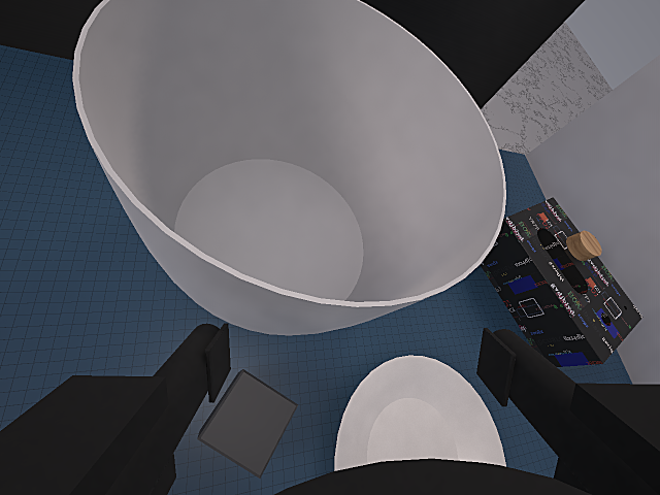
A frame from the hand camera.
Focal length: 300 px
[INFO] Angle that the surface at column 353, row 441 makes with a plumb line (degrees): 59°
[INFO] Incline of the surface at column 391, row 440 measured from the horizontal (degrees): 0°
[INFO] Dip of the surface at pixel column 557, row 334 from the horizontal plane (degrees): 90°
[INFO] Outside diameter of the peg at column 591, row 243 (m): 0.033 m
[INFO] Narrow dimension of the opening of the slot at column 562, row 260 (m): 0.030 m
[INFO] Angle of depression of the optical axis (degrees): 58°
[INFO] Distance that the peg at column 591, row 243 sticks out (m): 0.016 m
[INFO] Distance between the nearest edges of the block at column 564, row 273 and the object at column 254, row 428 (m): 0.286 m
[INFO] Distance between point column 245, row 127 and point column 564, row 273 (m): 0.400 m
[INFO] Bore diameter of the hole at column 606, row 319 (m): 0.014 m
